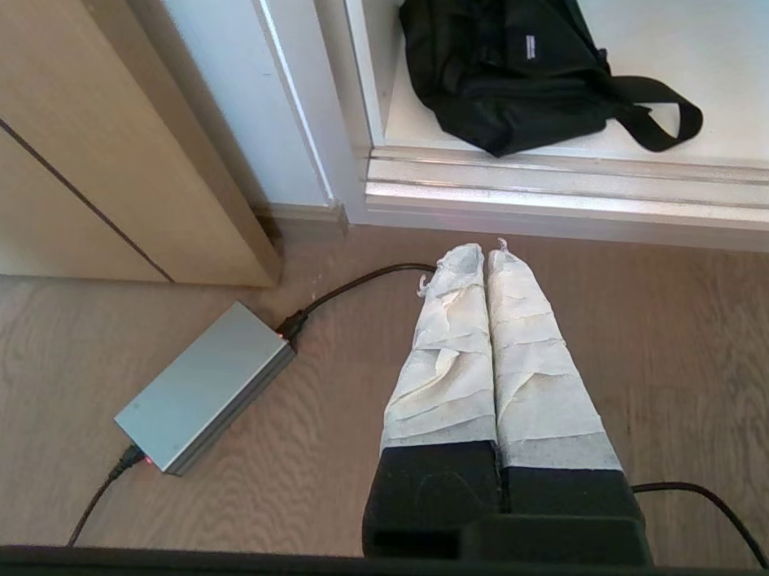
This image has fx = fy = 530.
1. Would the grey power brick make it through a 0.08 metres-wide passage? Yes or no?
No.
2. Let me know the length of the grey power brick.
0.217 metres.
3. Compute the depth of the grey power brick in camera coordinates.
0.684 metres.
